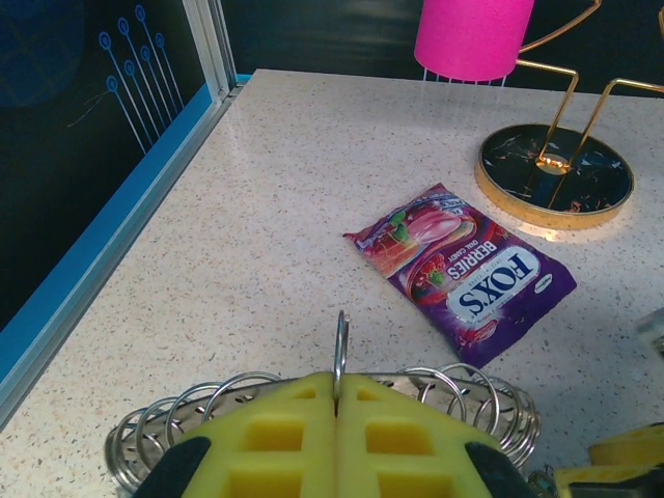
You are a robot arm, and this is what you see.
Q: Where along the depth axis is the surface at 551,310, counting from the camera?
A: ~341 mm
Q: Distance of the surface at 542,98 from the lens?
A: ~551 mm
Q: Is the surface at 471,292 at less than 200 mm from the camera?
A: no
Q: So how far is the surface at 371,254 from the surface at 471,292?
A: ~90 mm
